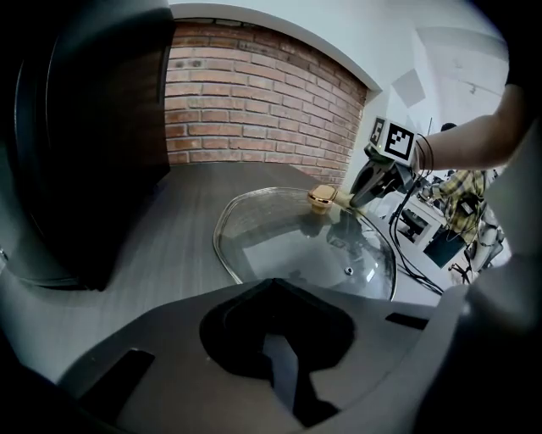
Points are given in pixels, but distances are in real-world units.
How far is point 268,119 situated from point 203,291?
0.688 meters

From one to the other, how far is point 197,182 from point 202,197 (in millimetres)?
106

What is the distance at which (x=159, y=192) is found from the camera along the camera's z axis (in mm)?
257

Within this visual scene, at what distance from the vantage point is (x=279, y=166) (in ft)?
1.978

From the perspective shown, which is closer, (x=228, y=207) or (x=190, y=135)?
(x=228, y=207)

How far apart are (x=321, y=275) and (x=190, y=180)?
40.8cm

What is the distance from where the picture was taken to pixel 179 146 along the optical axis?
0.442m

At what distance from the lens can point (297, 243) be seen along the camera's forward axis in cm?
17.8

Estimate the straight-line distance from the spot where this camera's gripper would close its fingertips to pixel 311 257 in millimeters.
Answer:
64

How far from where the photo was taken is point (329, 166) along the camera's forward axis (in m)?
0.842

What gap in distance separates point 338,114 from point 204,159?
84.1cm

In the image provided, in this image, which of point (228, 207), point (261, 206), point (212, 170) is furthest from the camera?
point (212, 170)

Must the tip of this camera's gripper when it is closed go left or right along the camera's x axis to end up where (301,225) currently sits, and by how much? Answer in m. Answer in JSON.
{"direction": "right", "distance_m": 0.044}

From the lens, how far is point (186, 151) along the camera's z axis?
0.469 metres

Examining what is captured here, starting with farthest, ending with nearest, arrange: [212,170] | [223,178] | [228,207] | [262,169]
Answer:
1. [262,169]
2. [212,170]
3. [223,178]
4. [228,207]

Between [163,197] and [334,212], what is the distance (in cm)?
39.2

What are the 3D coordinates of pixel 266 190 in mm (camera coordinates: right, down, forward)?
(-14, -63, 312)

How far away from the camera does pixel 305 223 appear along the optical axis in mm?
221

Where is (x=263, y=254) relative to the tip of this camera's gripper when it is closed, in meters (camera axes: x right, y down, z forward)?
(-0.018, -0.004, 0.047)

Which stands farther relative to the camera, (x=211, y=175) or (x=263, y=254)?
(x=211, y=175)

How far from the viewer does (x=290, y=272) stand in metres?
0.141

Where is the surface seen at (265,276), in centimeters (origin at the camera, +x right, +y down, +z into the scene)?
(-0.7, 7.0, 13.7)

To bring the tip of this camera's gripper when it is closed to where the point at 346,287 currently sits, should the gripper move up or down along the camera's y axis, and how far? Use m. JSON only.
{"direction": "down", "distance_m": 0.035}

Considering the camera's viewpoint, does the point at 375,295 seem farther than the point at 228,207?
No

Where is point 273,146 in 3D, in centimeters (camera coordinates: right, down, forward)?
(0.6, -36.3, 61.8)

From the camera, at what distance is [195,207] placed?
0.227 m

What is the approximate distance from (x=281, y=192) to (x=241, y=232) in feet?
0.580
